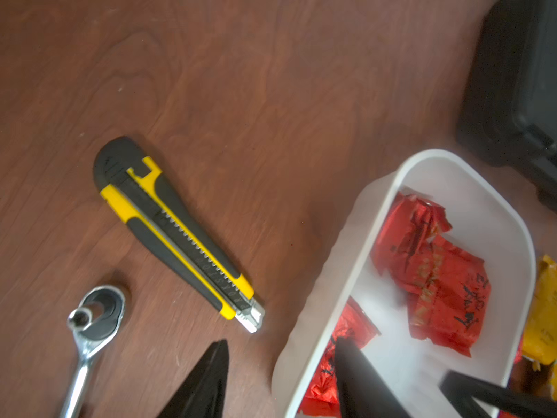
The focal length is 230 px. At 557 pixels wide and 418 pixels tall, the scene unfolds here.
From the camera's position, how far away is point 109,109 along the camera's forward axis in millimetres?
180

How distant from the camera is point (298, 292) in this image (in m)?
0.207

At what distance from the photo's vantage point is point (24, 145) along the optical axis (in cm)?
16.5

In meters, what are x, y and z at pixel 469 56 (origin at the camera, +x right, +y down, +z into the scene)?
(0.237, -0.176, 0.285)

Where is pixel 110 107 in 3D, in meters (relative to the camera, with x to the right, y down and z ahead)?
(-0.126, -0.071, 0.180)

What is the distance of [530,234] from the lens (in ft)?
0.961

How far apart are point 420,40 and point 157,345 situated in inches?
15.24

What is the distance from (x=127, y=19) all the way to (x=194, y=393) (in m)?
0.242

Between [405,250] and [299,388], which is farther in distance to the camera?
[405,250]

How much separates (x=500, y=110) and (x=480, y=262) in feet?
0.462

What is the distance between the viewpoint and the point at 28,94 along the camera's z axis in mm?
168

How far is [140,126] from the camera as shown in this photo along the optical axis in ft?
0.604

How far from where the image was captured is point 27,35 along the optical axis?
170 millimetres

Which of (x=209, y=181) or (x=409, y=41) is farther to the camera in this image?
(x=409, y=41)

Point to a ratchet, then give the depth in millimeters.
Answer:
(95, 319), 148 millimeters

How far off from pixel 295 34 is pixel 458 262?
25.7 centimetres

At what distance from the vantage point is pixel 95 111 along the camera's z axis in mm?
177

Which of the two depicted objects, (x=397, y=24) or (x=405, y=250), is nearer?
(x=405, y=250)

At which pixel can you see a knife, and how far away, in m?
(179, 235), 0.172 m
